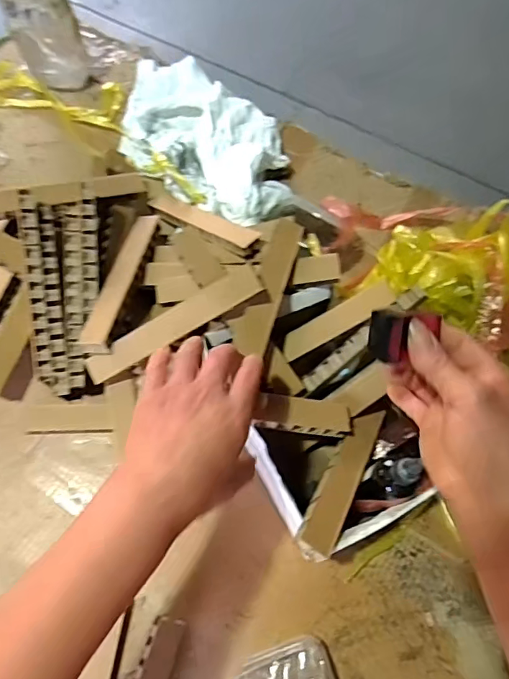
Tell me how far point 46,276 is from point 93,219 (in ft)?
0.267

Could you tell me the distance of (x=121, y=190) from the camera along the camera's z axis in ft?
1.994

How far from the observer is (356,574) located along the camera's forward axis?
0.491 m

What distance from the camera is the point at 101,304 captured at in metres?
0.523

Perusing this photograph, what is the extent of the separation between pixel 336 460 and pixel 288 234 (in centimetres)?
23.8

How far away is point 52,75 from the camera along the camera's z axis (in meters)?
0.710

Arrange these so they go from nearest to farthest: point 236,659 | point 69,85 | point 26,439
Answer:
point 236,659 < point 26,439 < point 69,85

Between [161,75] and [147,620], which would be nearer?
[147,620]

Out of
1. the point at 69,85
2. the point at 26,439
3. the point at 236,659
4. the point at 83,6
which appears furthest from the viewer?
the point at 83,6

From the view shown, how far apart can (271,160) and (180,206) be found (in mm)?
135

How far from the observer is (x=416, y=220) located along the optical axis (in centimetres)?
64.7

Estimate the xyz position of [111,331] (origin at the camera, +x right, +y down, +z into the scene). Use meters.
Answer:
(-0.144, -0.008, 0.495)

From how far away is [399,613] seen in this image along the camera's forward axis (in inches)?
18.81

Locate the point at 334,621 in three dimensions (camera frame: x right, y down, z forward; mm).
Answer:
(77, 270, 473)

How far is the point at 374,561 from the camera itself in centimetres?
49.5

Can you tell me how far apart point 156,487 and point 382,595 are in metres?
0.303

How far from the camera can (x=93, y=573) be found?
26.6 centimetres

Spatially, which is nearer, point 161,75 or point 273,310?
point 273,310

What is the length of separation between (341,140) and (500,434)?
1474 mm

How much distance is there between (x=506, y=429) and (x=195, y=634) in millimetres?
336

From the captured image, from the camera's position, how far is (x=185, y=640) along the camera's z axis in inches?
17.84

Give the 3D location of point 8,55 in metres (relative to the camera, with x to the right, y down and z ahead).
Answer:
(-0.389, -0.449, 0.780)
